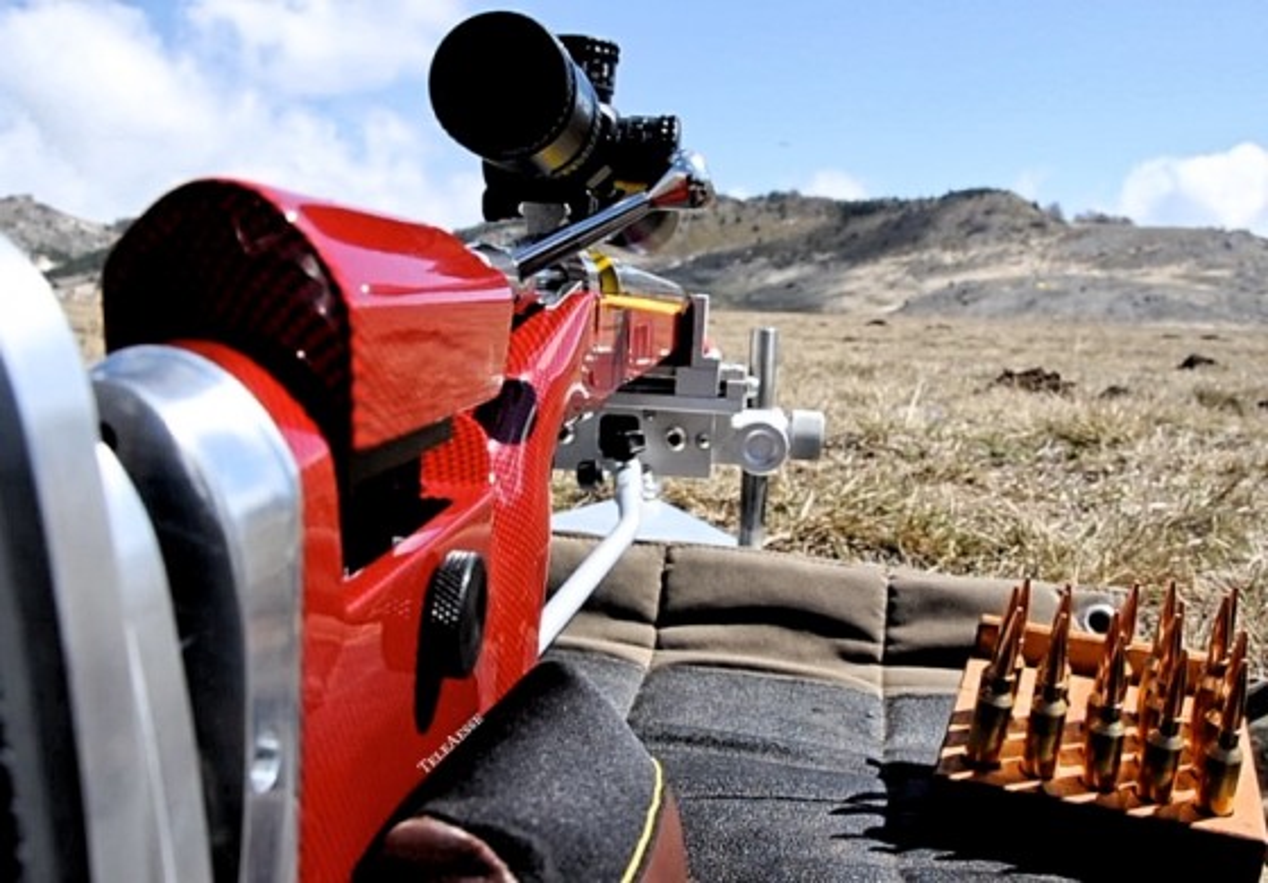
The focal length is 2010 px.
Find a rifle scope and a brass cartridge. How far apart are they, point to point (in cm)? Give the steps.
Rifle scope: pixel (544, 114), depth ~ 80.1 cm
Brass cartridge: pixel (1049, 700), depth ~ 77.6 cm
Gap in the image plane ~ 30.2 cm
Depth gap = 80.1 - 77.6 = 2.5 cm
Distance = sqrt(gap in the image plane**2 + depth gap**2) = sqrt(30.2**2 + 2.5**2) = 30.3 cm
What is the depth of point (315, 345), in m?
0.515
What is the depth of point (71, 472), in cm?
43.8
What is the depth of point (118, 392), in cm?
47.2
